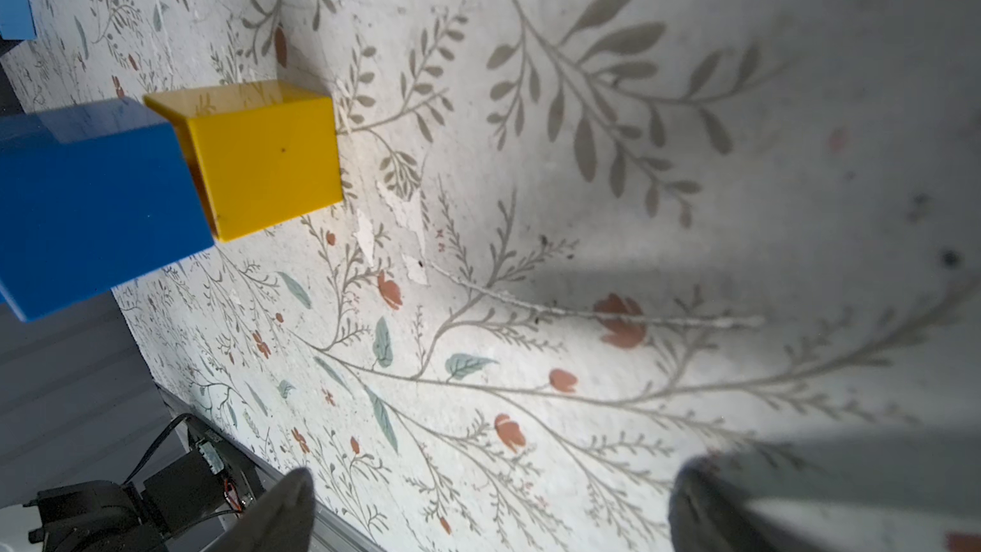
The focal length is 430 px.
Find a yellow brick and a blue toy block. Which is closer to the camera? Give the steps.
Yellow brick: pixel (258, 131), depth ≈ 11.5 cm
Blue toy block: pixel (58, 198), depth ≈ 8.9 cm
Compare the depths: 8.9 < 11.5
Answer: blue toy block
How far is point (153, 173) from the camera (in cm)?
10.0
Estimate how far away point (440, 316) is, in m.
0.131
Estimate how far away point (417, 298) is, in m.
0.136
